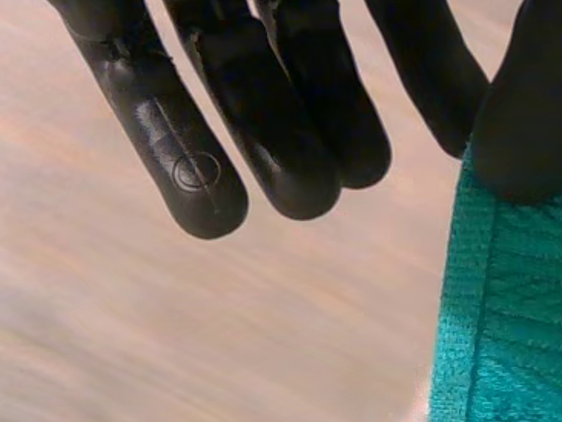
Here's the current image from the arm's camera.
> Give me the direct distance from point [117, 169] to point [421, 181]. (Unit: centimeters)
30 cm
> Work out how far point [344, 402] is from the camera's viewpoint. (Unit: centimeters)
63 cm
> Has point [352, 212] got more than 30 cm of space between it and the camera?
Yes
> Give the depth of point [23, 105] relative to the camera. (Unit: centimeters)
57 cm
